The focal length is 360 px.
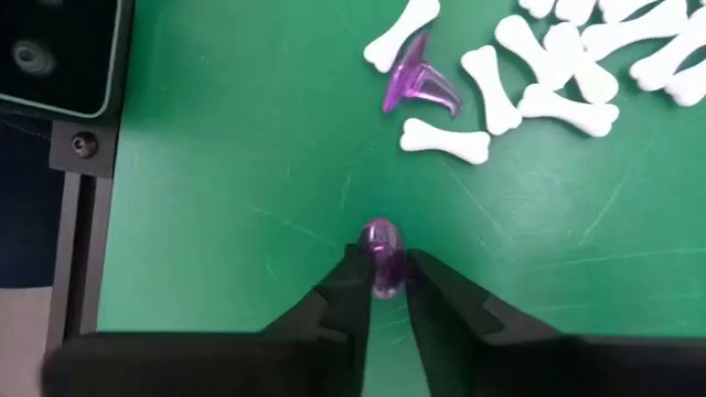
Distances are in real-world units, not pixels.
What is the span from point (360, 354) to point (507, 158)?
0.069 metres

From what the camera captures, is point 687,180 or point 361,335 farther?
point 687,180

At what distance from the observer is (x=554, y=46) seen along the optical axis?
3.82 inches

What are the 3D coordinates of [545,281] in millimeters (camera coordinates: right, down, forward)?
(55, 24, 103)

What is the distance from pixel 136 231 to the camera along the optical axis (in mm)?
119

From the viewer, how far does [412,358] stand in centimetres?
11.0

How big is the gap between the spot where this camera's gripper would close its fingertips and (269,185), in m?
0.044

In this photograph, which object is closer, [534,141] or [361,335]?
[361,335]

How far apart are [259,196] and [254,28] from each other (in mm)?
52

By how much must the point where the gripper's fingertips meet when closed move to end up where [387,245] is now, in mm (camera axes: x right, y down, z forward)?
(-1, -5, -5)

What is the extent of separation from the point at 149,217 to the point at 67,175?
3.4 cm

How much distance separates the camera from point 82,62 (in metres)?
0.100

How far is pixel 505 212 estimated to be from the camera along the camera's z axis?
104mm

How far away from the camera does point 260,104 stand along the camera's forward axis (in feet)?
0.365

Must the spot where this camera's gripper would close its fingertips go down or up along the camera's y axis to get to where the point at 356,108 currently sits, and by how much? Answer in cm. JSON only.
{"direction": "up", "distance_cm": 4.6}

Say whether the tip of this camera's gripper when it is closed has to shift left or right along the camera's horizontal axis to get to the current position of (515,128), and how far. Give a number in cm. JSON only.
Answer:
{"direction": "right", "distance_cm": 3.5}

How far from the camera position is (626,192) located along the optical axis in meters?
0.100

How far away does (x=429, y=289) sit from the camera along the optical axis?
7.8cm

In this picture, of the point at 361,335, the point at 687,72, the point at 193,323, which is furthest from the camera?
the point at 193,323

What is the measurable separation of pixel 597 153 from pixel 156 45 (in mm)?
138

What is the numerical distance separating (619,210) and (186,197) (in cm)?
13.0

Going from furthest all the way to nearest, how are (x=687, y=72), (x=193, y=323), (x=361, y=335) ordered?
(x=193, y=323) → (x=687, y=72) → (x=361, y=335)

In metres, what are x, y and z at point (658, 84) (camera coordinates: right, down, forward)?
(0.080, -0.031, 0.094)

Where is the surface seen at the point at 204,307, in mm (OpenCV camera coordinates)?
(-50, 35, 117)

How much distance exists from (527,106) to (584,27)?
2.7cm

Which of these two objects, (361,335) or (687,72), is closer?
(361,335)

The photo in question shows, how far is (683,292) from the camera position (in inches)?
3.90
